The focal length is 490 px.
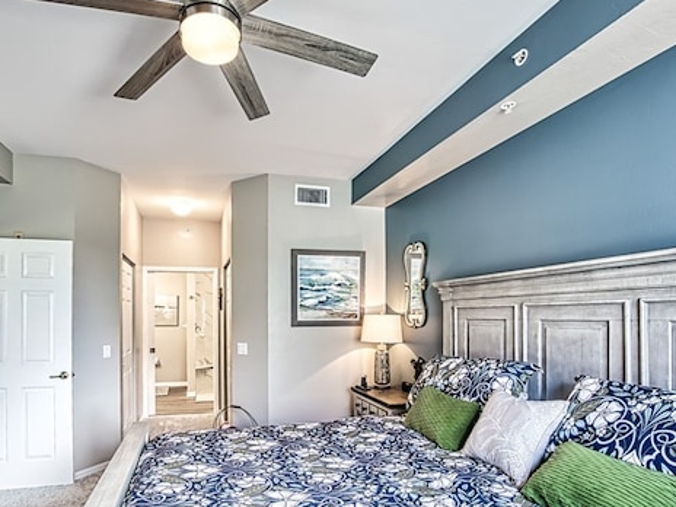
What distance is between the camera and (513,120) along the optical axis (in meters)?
2.79

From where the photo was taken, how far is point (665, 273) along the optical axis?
6.37 feet

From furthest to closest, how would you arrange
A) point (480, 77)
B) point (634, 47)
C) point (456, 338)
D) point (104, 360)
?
point (104, 360) → point (456, 338) → point (480, 77) → point (634, 47)

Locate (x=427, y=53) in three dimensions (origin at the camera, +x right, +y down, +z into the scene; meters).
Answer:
(0.46, -1.02, 2.57)

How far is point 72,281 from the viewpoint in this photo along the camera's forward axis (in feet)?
13.7

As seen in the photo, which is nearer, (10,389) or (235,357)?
(10,389)

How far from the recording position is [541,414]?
207 cm

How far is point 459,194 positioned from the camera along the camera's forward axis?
3.73 meters

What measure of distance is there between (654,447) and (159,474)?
185 cm

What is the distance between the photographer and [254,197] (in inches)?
190

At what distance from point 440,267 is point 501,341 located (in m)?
1.08

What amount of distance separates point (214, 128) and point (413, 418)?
240 cm

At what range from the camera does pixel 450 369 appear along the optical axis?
9.68 feet

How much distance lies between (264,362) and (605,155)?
330cm

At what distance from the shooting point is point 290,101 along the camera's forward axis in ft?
10.3

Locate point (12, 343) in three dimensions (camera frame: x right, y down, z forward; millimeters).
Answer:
(-2667, 736, 3984)

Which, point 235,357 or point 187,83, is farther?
point 235,357

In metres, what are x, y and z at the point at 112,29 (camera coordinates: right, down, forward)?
(-1.05, -1.04, 2.33)

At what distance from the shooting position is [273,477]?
6.55 feet

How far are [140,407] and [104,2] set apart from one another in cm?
588

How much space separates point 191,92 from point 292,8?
104cm

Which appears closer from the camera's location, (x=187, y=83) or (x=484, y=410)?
(x=484, y=410)

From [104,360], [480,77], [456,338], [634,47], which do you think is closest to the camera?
[634,47]
